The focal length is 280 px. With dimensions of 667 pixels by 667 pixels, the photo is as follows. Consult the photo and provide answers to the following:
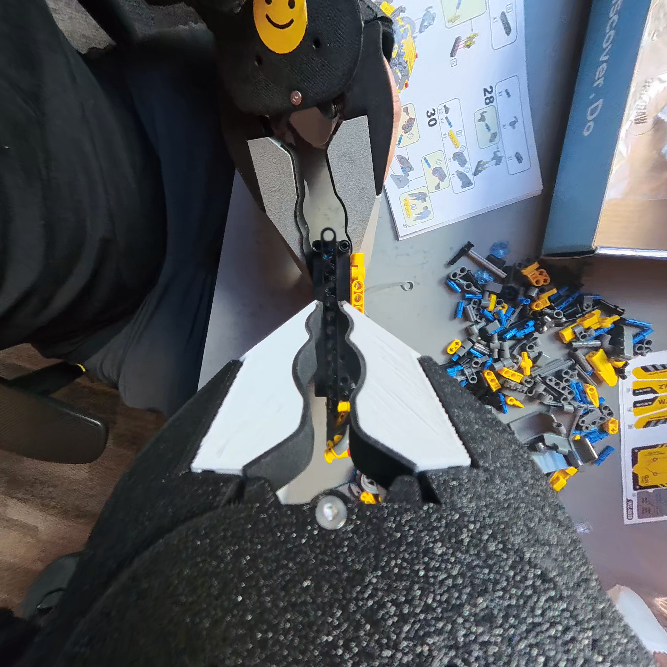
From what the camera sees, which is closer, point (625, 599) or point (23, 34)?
point (23, 34)

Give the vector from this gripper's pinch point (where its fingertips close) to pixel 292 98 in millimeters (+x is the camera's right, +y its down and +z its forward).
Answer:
(-21, -108, -7)

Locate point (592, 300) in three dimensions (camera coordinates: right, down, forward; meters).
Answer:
(0.234, -0.030, 0.253)

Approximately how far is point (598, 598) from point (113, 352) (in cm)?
49.1

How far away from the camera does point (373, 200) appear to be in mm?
171

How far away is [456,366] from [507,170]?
0.178 metres

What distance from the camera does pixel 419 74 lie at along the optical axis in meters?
0.224

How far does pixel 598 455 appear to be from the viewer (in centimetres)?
28.7

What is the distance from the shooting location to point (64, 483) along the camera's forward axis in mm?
1199

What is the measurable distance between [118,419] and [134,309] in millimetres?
1005

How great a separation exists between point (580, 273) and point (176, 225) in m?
0.448

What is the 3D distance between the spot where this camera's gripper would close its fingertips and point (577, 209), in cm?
20.4

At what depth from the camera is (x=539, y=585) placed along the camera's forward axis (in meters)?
0.043

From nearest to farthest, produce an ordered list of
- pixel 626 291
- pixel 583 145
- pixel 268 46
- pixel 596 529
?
pixel 268 46, pixel 583 145, pixel 626 291, pixel 596 529

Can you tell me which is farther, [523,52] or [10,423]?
[10,423]

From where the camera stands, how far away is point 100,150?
10.71 inches

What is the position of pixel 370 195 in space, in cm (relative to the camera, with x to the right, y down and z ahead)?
(2.2, -8.4, 16.9)

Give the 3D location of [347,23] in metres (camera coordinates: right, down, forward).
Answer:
(0.006, -0.140, 0.126)

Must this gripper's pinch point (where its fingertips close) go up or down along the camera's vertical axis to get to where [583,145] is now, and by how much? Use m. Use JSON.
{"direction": "up", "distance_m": 0.124}

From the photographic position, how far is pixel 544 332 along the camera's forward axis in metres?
0.256

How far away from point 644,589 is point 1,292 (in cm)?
71.5

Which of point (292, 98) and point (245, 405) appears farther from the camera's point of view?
point (292, 98)

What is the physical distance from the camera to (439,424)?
0.073 metres

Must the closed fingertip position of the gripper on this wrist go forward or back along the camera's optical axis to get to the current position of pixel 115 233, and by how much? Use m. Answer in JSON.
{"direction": "forward", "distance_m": 0.143}

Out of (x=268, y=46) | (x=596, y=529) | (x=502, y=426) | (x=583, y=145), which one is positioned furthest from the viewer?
(x=596, y=529)

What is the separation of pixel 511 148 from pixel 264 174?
212mm

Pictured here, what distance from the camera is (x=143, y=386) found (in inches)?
15.89
